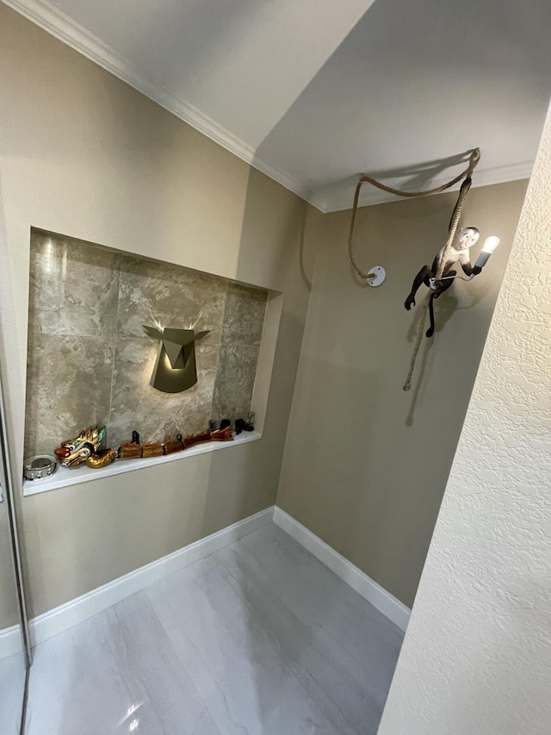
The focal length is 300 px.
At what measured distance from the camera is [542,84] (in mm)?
860

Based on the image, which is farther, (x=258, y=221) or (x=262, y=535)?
(x=262, y=535)

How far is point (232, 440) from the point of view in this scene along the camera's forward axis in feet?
5.98

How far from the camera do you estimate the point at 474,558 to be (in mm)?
500

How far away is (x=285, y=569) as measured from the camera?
6.00 feet

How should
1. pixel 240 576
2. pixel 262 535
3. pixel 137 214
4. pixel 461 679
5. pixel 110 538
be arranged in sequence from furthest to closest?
1. pixel 262 535
2. pixel 240 576
3. pixel 110 538
4. pixel 137 214
5. pixel 461 679

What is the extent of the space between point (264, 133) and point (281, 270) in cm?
64

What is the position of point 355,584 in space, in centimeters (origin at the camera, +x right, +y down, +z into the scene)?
(47, 128, 177)

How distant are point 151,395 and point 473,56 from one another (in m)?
1.69

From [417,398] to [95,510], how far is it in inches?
62.9

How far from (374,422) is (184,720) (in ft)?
4.72

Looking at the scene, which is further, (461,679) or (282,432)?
(282,432)

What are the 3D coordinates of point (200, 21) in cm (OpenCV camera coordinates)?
(-21, -95, 83)

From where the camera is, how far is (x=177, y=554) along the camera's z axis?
1.70 meters

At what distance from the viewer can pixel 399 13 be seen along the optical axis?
0.73 m

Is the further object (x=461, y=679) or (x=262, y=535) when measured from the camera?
(x=262, y=535)

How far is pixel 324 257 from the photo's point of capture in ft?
6.23

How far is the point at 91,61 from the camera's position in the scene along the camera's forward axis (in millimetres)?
968

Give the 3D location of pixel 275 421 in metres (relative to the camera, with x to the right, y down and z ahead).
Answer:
(0.00, 0.37, 2.03)

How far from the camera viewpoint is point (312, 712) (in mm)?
1177

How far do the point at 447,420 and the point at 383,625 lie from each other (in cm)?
115

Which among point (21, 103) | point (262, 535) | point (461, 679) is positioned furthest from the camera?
point (262, 535)

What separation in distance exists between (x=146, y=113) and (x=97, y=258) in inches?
22.3
